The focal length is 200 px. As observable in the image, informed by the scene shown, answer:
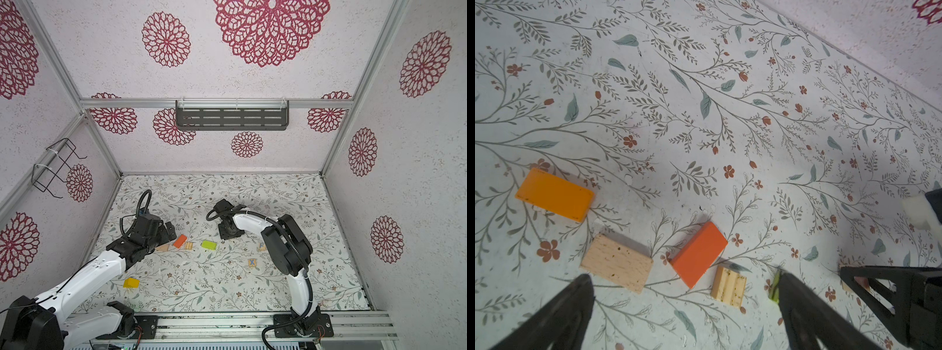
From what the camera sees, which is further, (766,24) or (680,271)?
(766,24)

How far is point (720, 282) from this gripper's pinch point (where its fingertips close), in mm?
128

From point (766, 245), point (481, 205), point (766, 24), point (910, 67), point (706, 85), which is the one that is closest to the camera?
point (481, 205)

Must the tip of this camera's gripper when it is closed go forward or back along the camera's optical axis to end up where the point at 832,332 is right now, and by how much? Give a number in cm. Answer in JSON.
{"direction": "back", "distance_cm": 2.5}

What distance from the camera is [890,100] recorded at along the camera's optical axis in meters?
0.452

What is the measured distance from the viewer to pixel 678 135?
24.5 centimetres

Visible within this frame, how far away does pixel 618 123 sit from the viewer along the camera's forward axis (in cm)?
22.0

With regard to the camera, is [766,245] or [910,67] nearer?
[766,245]

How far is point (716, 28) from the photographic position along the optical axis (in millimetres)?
318

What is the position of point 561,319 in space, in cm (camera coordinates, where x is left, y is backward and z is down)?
(5.5, -6.9, 5.0)

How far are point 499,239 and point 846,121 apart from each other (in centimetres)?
50.2

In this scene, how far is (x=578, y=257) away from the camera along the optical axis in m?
0.175

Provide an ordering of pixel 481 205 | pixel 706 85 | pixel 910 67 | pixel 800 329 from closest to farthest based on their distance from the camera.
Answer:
pixel 800 329 → pixel 481 205 → pixel 706 85 → pixel 910 67

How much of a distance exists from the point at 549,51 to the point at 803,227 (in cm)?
37.7

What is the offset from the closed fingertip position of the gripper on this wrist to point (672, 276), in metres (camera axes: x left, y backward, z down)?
(0.028, -0.110, 0.049)

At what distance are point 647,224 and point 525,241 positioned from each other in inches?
4.26

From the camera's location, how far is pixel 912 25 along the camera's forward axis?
0.424m

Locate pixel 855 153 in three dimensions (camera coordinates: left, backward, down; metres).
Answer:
(-0.249, -0.366, -0.035)

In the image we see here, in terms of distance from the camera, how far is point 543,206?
16.3 cm

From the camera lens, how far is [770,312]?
23.7 cm

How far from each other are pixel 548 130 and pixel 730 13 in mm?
329

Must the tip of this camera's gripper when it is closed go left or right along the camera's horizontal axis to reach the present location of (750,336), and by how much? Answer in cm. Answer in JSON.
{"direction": "right", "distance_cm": 5.5}

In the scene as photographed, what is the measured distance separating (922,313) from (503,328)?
36.2cm

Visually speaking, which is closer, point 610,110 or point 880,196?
point 610,110

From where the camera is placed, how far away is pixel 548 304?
7.0 cm

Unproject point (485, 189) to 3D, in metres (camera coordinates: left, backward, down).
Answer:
(0.201, -0.159, 0.013)

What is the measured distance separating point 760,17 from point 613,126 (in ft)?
1.079
